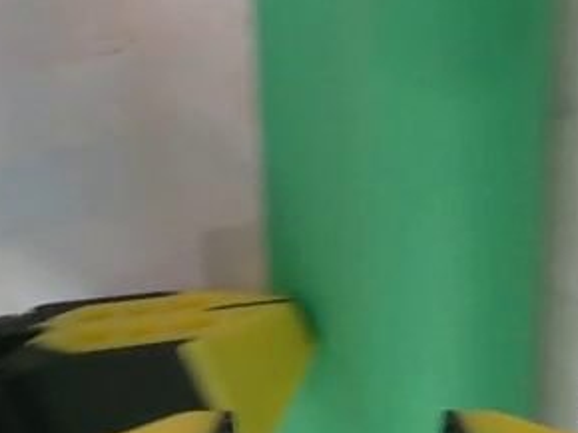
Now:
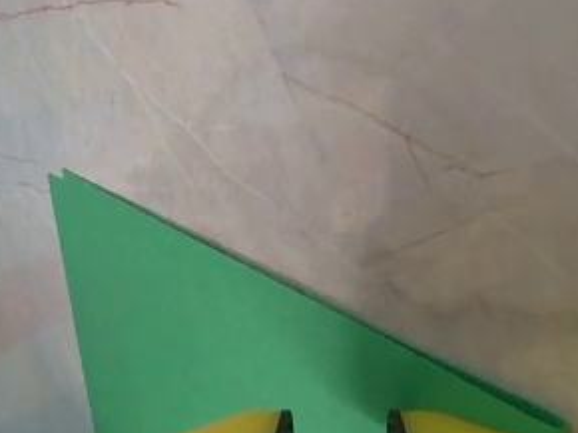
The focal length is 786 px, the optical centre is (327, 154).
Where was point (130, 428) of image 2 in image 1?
[302, 158]
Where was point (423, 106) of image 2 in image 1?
out of view
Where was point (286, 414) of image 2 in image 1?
on the gripper
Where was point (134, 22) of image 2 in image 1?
out of view
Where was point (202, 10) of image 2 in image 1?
out of view
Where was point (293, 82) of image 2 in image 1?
out of view
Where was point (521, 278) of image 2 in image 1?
out of view
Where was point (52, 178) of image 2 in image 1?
out of view
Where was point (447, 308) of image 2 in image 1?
out of view
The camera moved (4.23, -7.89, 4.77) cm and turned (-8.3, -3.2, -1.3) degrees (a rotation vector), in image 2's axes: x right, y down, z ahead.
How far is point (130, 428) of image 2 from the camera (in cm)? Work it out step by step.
Match in image 1: (302, 158)
Lens distortion: small
Corrected for the turn = (302, 158) rotated by (8.3, 3.2, 1.3) degrees = (347, 43)
Parallax in y = 43 - 428 = -385 px
Pixels from centre = 43 - 154 = -111 px
Depth = (focal length × move down - pixels from centre × move ahead) / parallax = (786 × (-7.89) - (-111) × 4.77) / (-385) = (-6201.54 - (-529.47)) / (-385) = -5672.07 / (-385) = 14.7 cm
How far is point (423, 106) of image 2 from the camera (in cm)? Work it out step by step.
Match in image 1: out of view, so can't triangulate
Depth by eye ≈ 7.8 cm
